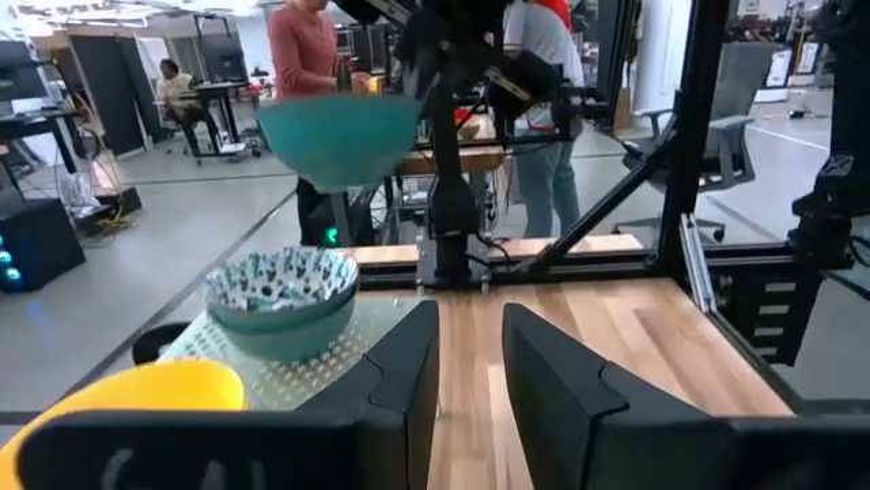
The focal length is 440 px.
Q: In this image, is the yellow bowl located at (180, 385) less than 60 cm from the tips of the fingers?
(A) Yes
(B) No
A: A
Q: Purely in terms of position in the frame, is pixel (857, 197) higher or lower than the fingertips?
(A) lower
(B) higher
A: B
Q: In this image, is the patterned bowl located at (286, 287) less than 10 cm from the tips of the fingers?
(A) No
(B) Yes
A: A
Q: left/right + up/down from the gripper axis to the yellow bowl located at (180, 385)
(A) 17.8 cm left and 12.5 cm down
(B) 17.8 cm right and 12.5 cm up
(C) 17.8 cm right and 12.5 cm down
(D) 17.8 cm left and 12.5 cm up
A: A
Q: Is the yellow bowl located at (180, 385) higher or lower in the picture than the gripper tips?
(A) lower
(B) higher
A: A
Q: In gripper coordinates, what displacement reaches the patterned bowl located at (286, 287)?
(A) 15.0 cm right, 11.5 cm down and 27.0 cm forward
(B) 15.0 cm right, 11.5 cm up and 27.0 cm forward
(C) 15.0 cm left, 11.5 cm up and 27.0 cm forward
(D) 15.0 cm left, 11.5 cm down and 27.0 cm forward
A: D
